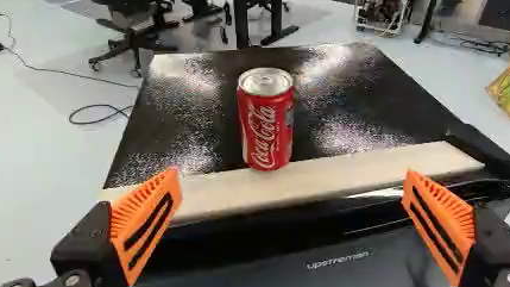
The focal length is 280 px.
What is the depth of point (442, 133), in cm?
39.0
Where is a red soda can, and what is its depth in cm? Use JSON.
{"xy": [266, 122], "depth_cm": 27.8}
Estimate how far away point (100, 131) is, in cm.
154.8
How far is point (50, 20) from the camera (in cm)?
288.0
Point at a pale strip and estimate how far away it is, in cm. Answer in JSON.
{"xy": [315, 183], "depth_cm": 30.8}
